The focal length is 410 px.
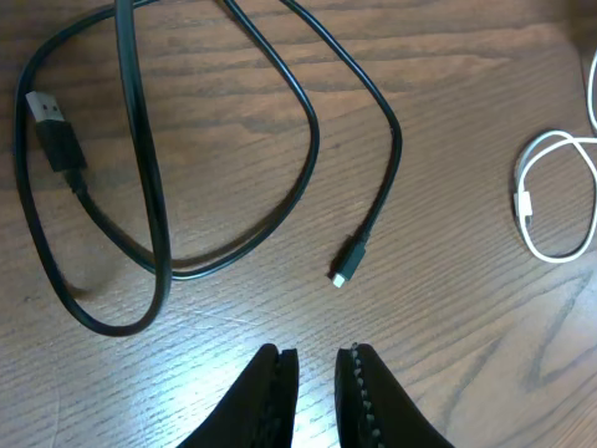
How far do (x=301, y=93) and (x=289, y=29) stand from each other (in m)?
0.04

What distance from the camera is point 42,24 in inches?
7.06

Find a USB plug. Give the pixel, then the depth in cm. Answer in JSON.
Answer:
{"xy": [51, 125], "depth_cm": 16.9}

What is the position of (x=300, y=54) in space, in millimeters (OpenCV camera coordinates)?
(1, -94, 225)

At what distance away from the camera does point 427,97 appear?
25.7cm

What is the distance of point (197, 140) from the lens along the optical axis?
20.3cm

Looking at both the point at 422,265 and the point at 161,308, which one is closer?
the point at 161,308

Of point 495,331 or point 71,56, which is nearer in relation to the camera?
point 71,56

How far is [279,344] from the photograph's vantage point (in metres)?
0.22

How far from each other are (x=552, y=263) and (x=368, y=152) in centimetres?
18.0

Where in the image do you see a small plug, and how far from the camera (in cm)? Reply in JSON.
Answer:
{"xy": [340, 270], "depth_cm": 22.3}

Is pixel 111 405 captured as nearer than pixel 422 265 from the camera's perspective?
Yes

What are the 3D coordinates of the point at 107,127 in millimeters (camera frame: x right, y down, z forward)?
(-87, -44, 188)

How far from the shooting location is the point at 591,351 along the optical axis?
0.31 meters

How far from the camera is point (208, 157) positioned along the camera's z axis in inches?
8.05

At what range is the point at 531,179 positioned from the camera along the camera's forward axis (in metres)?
0.29

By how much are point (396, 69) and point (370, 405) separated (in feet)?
0.74

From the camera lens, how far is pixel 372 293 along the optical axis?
0.24 m

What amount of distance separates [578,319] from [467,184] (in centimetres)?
15.5

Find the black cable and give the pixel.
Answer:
[154,187]
